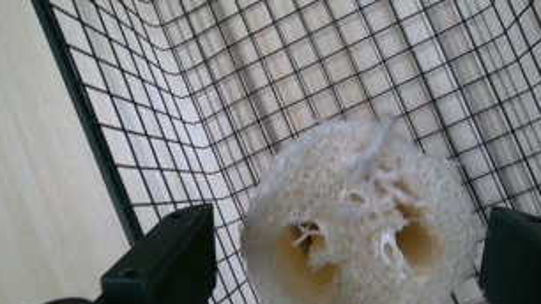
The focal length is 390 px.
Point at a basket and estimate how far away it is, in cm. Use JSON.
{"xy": [522, 76], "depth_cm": 16.7}
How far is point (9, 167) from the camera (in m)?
0.204
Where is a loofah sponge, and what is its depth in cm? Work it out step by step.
Location: (359, 235)
Edge pixels: (268, 172), (443, 298)
Size in the image = sqrt((443 - 268)^2 + (298 - 172)^2) = 216 px
True size ≈ 5.7 cm
Depth = focal length * true size / size in the image = 390 * 5.7 / 216 = 10.3 cm
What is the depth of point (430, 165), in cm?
9.2
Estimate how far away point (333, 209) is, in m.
0.098
